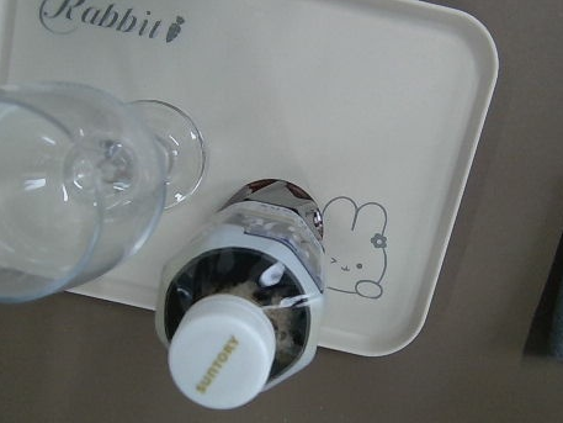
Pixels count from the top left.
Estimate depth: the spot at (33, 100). The distance from the camera to the spot at (33, 100) is 172 mm.
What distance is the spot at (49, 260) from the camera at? The camera sees the spot at (49, 260) at a depth of 179 mm.
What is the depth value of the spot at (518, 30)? Along the camera's viewing axis, the spot at (518, 30) is 352 mm out.
